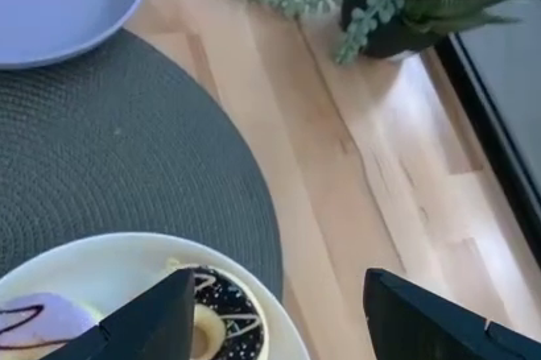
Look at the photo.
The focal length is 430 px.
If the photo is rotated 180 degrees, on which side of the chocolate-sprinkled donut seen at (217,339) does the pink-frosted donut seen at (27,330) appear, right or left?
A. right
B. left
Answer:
A.
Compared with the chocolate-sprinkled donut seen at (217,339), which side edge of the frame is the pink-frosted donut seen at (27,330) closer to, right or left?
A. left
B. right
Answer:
A.
